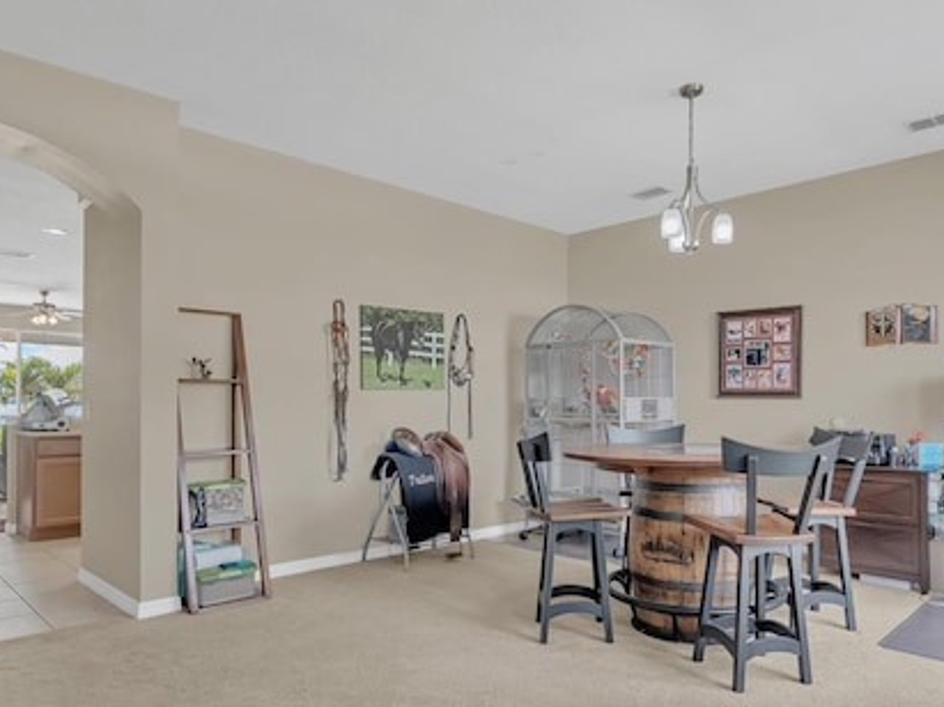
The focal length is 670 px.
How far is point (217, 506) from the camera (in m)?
4.12
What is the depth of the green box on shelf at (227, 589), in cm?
397.3
